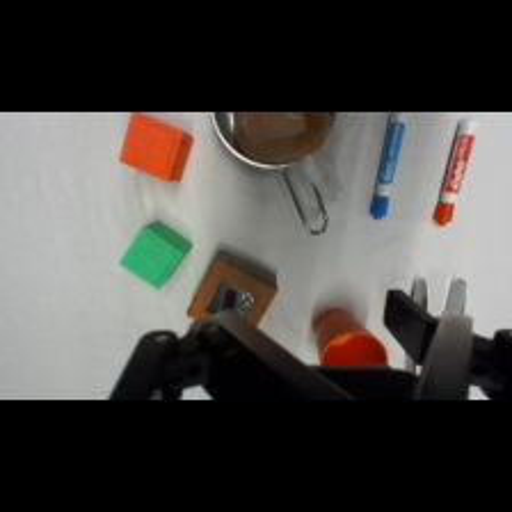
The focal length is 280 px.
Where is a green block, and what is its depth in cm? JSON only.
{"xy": [156, 254], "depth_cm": 32.3}
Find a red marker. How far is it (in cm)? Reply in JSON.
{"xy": [453, 174], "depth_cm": 34.1}
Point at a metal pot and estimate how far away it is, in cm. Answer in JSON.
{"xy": [275, 136], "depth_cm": 27.9}
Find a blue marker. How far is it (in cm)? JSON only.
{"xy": [387, 170], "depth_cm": 33.7}
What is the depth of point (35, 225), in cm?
36.5
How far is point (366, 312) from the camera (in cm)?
40.0
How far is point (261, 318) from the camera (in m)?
0.401
